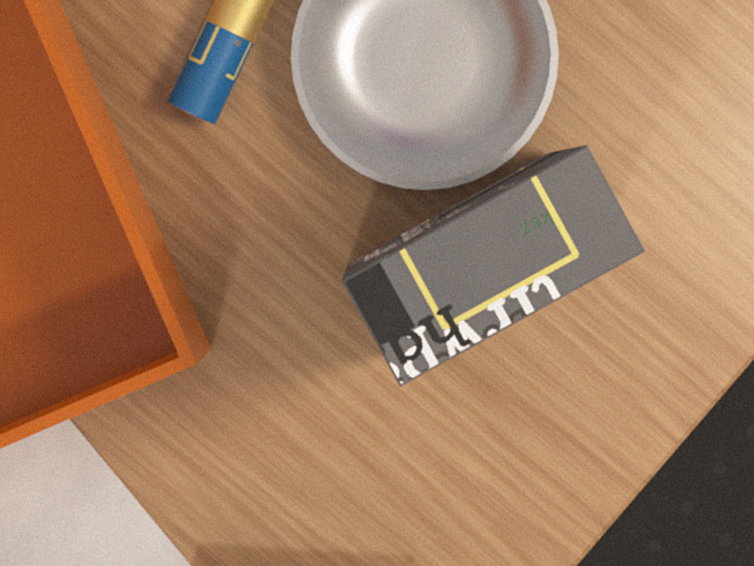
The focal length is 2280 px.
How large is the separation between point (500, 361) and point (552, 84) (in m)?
0.113

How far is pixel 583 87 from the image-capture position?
909 millimetres

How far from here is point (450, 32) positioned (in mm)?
904

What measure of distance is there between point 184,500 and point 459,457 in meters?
0.112

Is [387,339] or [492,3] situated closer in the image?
[387,339]

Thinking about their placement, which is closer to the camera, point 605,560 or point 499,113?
point 499,113

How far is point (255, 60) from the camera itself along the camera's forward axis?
0.908m

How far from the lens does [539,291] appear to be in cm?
75.0

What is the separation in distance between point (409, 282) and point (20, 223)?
0.220 m

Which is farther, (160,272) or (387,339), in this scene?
(160,272)

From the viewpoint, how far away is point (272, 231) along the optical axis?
0.911 metres

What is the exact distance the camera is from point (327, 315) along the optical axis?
0.913m

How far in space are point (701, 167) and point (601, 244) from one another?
0.174 metres

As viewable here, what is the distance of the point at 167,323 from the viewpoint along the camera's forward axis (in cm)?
83.6

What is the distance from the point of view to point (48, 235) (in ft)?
2.976

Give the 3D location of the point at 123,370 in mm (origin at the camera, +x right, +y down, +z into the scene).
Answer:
(-101, 35, 909)

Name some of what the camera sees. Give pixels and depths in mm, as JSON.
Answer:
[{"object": "box", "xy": [490, 261], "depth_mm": 749}]

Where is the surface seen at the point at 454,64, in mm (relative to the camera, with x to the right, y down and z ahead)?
(31, -86, 904)
